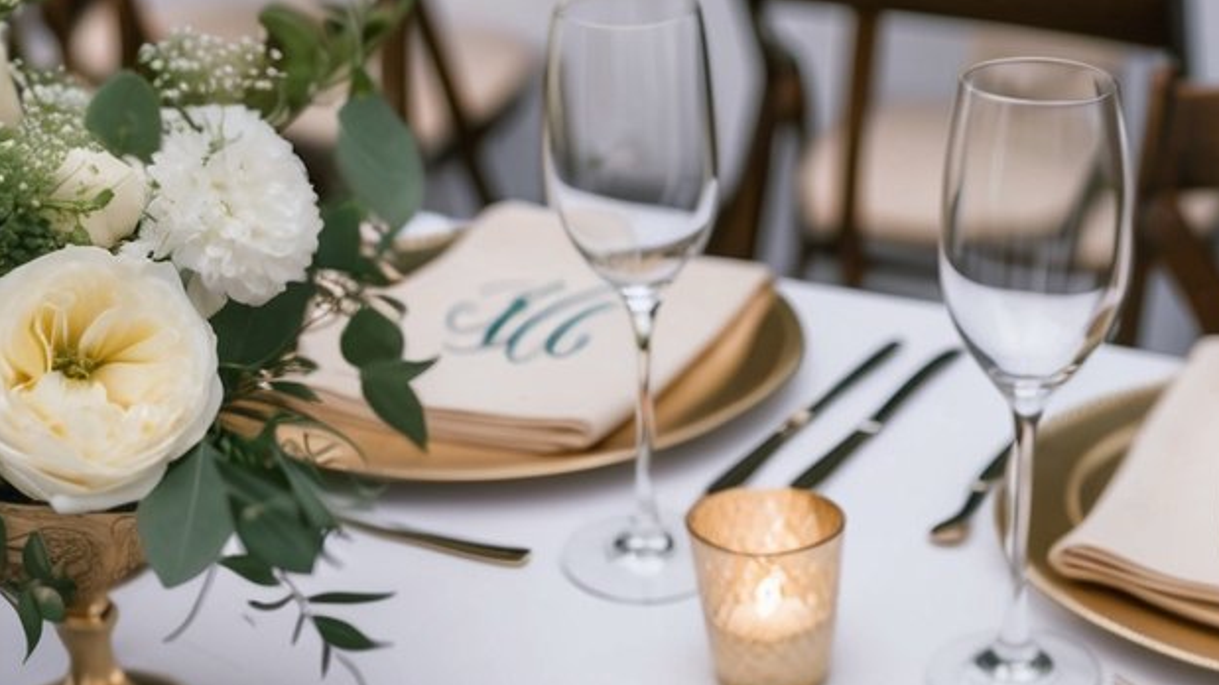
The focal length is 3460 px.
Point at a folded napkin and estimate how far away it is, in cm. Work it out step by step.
Location: (538, 335)
Opposite edges: (318, 369), (763, 302)
Apparent size = √((763 − 318)² + (369 − 302)²) = 450 px
Physical size ≈ 20.0 cm
Distance = focal length × physical size / apparent size = 3460 × 20.0 / 450 = 153.8 cm
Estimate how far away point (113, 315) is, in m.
1.112
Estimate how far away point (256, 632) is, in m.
1.371
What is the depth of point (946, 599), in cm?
137.7
